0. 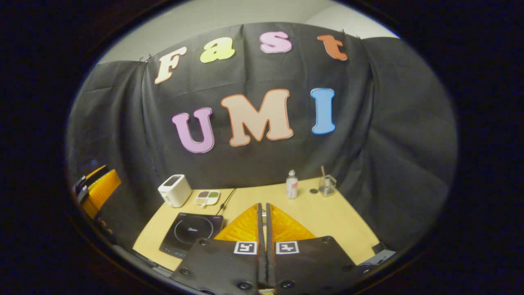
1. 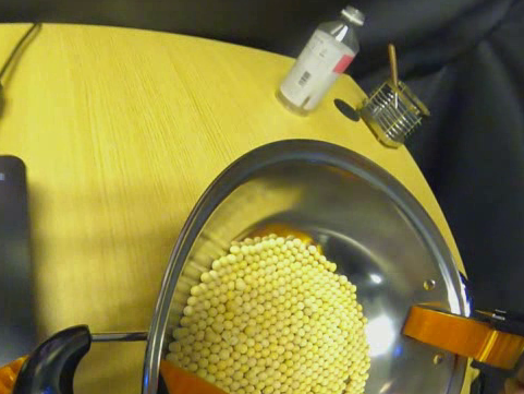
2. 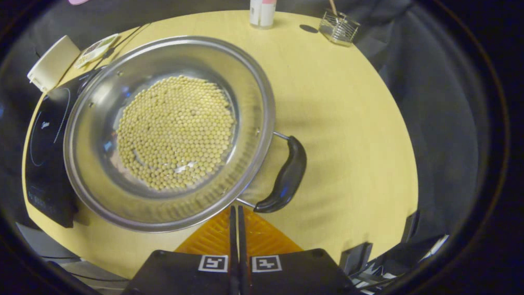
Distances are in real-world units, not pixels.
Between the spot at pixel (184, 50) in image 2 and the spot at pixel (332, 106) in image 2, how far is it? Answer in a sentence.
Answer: Measured in 3D, the distance from the spot at pixel (332, 106) in image 2 to the spot at pixel (184, 50) in image 2 is 10.0 inches.
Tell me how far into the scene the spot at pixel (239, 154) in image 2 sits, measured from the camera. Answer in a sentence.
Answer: The camera is separated from the spot at pixel (239, 154) in image 2 by 7.5 inches.
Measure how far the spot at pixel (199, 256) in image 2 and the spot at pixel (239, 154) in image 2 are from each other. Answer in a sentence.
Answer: The 3D distance between the spot at pixel (199, 256) in image 2 and the spot at pixel (239, 154) in image 2 comes to 5.5 inches.
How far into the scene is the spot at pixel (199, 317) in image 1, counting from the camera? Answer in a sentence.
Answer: The photo places the spot at pixel (199, 317) in image 1 at a depth of 7.3 inches.
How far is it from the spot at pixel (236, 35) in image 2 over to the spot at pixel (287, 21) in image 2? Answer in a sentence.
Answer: The 3D distance between the spot at pixel (236, 35) in image 2 and the spot at pixel (287, 21) in image 2 comes to 8.0 inches.
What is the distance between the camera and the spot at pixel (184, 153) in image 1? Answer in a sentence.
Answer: The spot at pixel (184, 153) in image 1 sits 13.1 inches from the camera.
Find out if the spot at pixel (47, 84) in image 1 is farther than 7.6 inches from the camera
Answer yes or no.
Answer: Yes.
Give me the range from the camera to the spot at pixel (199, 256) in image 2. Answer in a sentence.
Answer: Seen from the camera, the spot at pixel (199, 256) in image 2 lies at a depth of 2.4 inches.
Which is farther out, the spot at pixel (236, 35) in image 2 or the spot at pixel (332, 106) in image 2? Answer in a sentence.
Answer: As for the spot at pixel (236, 35) in image 2 and the spot at pixel (332, 106) in image 2, the farther away is the spot at pixel (236, 35) in image 2.
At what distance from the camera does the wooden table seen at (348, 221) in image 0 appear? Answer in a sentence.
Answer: The distance from the camera to the wooden table seen at (348, 221) in image 0 is 16.6 inches.
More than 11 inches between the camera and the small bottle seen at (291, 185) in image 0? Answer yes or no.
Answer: Yes.
